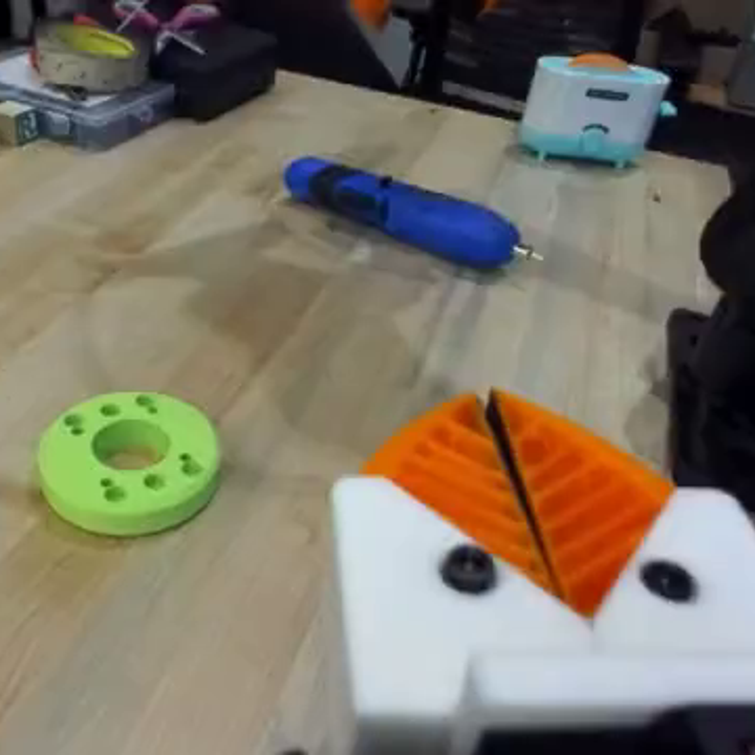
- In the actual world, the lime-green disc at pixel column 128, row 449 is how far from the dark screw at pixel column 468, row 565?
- approx 30.5 cm
